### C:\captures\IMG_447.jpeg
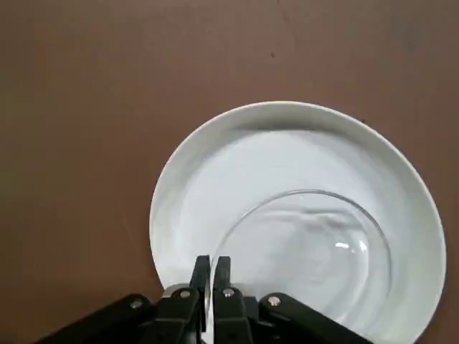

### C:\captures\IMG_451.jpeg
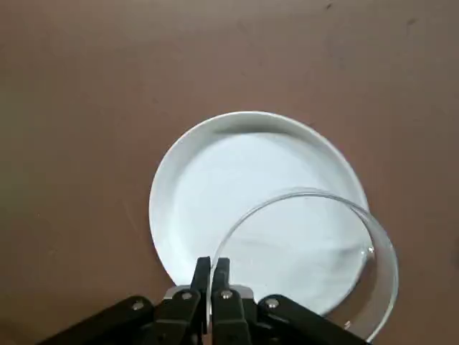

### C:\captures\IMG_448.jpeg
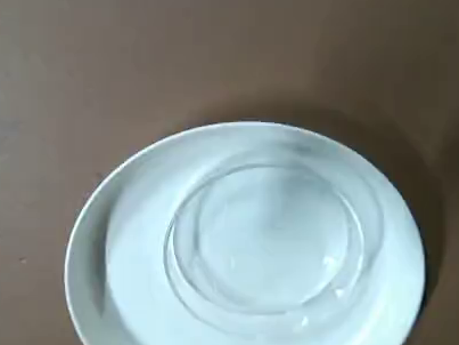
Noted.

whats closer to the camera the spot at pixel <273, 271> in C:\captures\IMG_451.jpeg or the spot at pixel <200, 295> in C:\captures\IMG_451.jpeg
spot at pixel <200, 295> in C:\captures\IMG_451.jpeg

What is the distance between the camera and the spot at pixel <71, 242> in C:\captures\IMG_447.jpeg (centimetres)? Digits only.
26.2

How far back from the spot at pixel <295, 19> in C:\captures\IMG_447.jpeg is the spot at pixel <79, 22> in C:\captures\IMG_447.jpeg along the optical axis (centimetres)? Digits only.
5.3

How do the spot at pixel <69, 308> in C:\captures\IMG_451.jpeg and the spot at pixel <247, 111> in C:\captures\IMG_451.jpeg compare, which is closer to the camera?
spot at pixel <247, 111> in C:\captures\IMG_451.jpeg

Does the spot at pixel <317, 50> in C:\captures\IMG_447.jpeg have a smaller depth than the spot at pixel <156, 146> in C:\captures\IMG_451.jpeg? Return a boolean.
True

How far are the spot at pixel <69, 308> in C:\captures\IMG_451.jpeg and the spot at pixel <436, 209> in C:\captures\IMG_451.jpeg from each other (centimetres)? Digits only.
40.3

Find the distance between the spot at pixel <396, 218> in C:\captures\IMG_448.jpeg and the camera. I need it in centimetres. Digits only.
22.0

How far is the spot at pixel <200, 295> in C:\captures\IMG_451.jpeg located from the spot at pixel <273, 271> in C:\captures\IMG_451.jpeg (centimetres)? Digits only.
15.0

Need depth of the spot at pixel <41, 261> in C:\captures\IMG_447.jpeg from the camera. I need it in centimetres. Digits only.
27.9

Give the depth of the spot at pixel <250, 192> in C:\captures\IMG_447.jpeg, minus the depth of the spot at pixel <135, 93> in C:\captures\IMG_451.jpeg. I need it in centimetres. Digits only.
-7.2

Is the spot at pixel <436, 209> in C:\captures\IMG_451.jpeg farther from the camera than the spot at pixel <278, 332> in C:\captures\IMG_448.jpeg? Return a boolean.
False

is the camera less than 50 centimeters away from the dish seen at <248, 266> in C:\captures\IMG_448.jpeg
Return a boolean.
True

